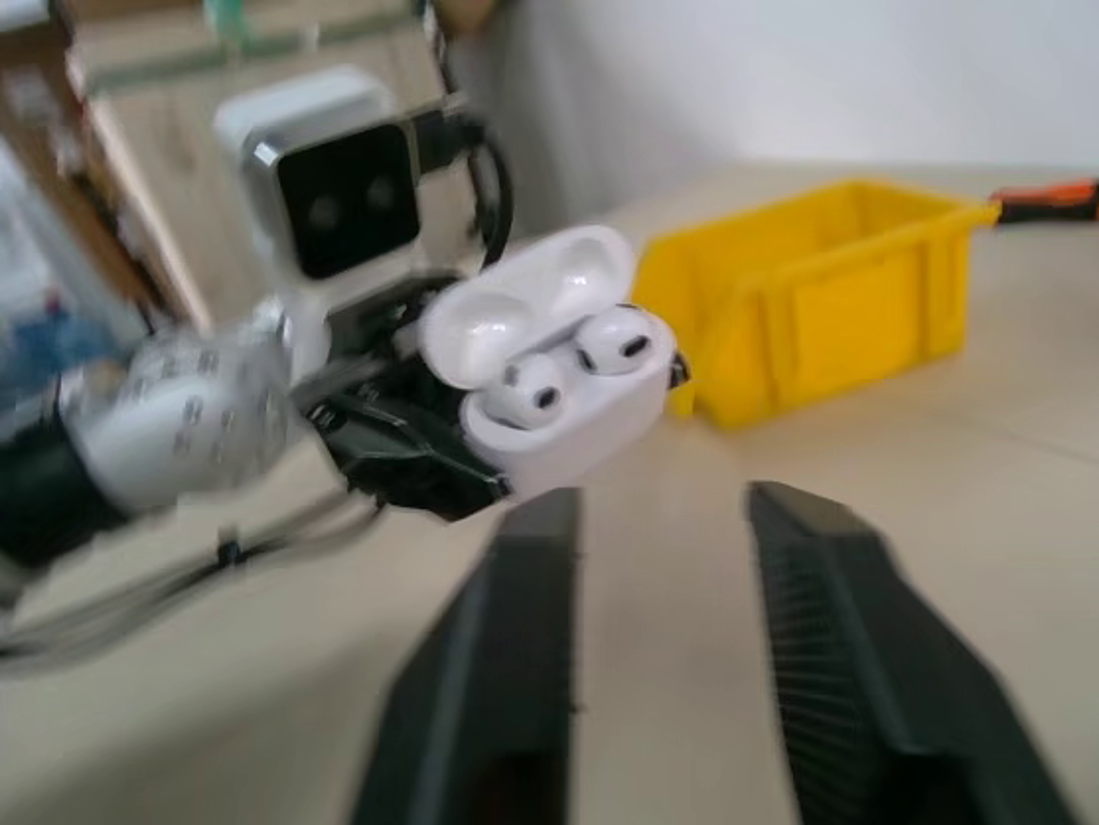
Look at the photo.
- Report x, y, z in m for the earbud, relative to the camera, with axes x right, y up, z backward.
= (-0.001, 0.031, -0.180)
